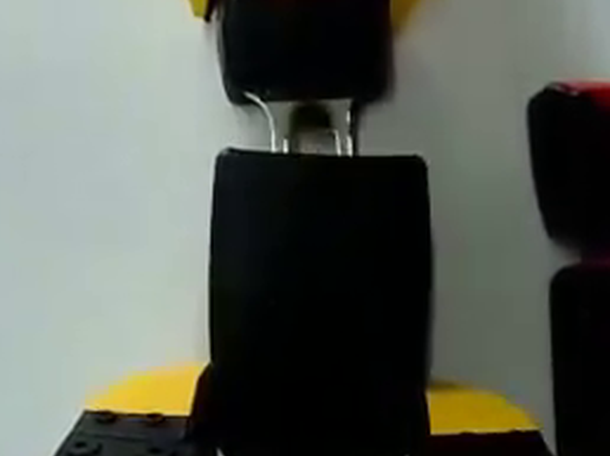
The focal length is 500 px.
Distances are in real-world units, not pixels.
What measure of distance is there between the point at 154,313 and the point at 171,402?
0.144 feet

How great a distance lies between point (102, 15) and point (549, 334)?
18.1 centimetres

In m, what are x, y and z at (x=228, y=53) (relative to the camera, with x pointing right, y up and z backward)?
(-0.023, 0.050, -0.138)

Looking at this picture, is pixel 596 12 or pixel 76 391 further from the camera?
pixel 596 12

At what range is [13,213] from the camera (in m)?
0.139

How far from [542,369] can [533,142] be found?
0.231 ft

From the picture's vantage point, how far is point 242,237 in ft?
0.361

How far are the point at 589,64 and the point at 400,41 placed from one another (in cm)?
7.5

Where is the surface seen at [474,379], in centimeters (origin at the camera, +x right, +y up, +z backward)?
(4.8, -4.5, -13.4)

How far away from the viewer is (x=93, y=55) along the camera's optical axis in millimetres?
151

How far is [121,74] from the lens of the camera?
15.0cm

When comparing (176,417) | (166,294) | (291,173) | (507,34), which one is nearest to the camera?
(176,417)

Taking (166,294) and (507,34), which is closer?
(166,294)

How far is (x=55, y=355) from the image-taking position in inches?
5.14

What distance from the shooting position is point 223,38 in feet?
0.453

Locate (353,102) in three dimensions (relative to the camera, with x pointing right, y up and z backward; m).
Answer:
(0.015, 0.037, -0.147)

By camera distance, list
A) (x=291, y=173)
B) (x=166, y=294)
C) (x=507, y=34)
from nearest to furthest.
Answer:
1. (x=291, y=173)
2. (x=166, y=294)
3. (x=507, y=34)

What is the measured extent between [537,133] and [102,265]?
13.6 centimetres

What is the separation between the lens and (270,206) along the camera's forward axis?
0.111 m

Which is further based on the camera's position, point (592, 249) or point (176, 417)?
point (592, 249)

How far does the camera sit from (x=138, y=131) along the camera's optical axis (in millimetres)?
146

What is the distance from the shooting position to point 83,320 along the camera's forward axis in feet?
0.438

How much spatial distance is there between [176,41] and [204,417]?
0.385 feet
